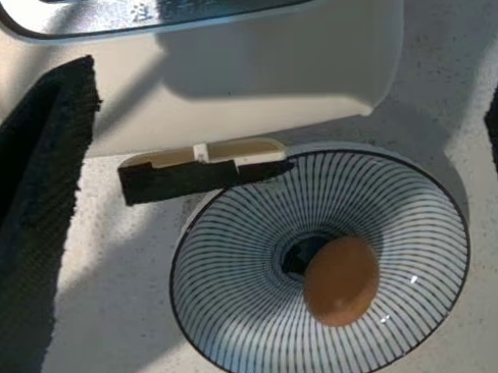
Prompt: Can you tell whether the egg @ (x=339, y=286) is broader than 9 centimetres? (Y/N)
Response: N

